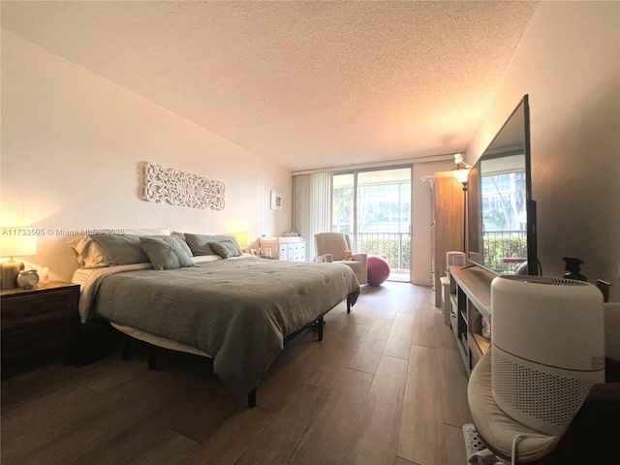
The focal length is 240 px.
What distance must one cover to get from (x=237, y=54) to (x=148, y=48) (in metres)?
0.73

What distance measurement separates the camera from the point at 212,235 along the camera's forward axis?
11.2 ft

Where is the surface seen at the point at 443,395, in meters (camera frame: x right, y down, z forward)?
(0.79, 0.97, 1.42)

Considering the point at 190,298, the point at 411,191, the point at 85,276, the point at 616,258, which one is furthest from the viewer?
the point at 411,191

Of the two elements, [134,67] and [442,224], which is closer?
[134,67]

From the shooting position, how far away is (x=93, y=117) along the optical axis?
237cm

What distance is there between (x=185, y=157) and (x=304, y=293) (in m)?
2.66

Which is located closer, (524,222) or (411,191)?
(524,222)

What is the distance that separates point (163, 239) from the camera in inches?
96.3

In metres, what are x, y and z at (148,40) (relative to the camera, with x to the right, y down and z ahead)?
(-1.28, -1.53, 1.91)

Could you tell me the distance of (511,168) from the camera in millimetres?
1322

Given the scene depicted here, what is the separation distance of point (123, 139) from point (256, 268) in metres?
2.04

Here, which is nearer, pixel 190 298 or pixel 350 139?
pixel 190 298

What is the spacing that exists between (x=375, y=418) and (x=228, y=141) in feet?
13.3

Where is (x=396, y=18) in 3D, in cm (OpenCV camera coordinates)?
(61, -150, 168)

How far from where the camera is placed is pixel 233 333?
1271mm

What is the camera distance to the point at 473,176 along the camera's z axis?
7.19 ft

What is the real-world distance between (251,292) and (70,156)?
2269 mm

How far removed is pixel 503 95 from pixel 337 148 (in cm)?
241

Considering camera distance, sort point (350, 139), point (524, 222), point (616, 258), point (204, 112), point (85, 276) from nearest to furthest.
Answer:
point (616, 258) < point (524, 222) < point (85, 276) < point (204, 112) < point (350, 139)

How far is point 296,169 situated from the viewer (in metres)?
5.68

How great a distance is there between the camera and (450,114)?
3.02 m

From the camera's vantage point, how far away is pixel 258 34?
6.00 feet
